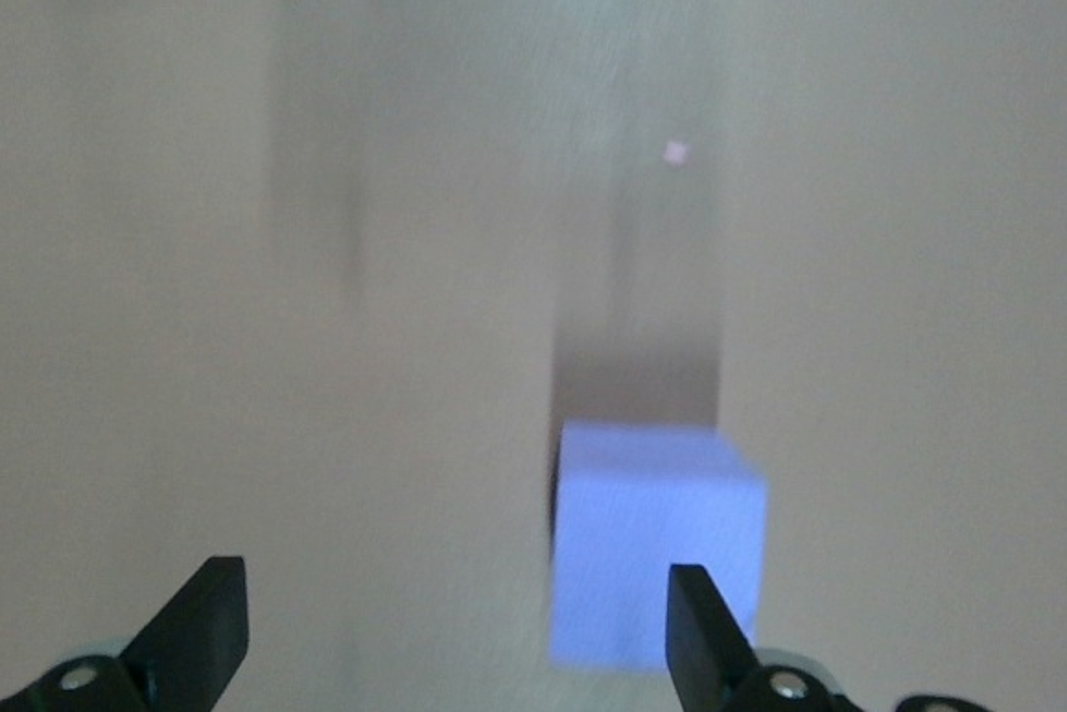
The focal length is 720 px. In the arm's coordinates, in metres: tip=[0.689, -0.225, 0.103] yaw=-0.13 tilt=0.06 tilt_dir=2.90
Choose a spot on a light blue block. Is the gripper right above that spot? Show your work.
Light blue block: at (651, 497)
Going straight down, the gripper lands at: (493, 469)
Error right in the picture ≈ 0.050 m
Error up in the picture ≈ 0.009 m, after correcting for the viewing angle (in raw pixels, the point is below the landing spot)
Picture right, in the arm's axes = (cos(yaw), sin(yaw)) = (cos(-0.13), sin(-0.13)) = (0.992, -0.130)
Picture up, in the arm's axes = (-sin(yaw), cos(yaw)) = (0.130, 0.992)
Move = error right × picture right + error up × picture up = 0.050 × (0.992, -0.130) + 0.009 × (0.130, 0.992) = (0.051, 0.002) m
New position = tip + move = (0.689, -0.225) + (0.051, 0.002) = (0.740, -0.223) m
Distance to move = √(0.051² + 0.002²) = 0.051 m
Lined up (within 0.02 m)? 0.051 ≥ 0.02, so no
